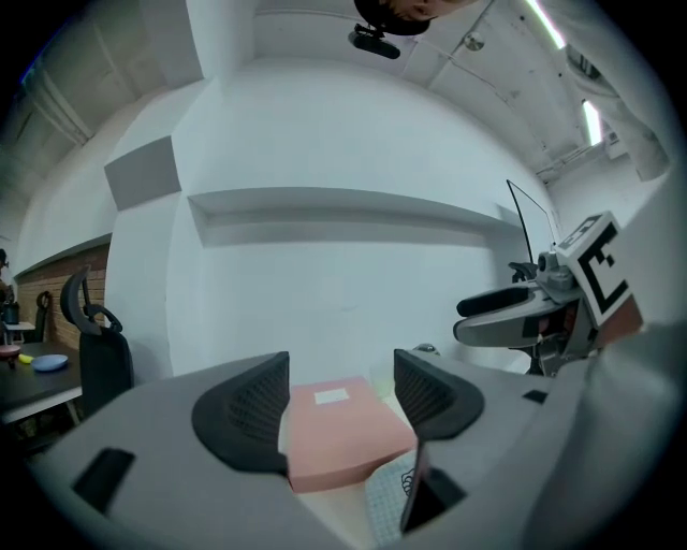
Between the spot at pixel x=213, y=216 and the spot at pixel x=216, y=157, the one closer to the camera is the spot at pixel x=216, y=157.
The image puts the spot at pixel x=409, y=246 at a depth of 77 centimeters.
The spot at pixel x=260, y=216 lies at roughly 62 centimeters from the camera.
